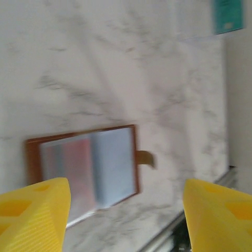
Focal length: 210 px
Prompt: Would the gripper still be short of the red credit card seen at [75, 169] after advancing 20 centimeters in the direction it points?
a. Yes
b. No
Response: b.

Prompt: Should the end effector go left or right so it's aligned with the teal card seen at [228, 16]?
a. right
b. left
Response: a.

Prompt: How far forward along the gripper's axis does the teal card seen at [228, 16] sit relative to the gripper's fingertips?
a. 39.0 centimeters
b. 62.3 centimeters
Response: a.

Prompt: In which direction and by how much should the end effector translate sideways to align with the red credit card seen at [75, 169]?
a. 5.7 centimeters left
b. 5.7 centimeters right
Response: a.

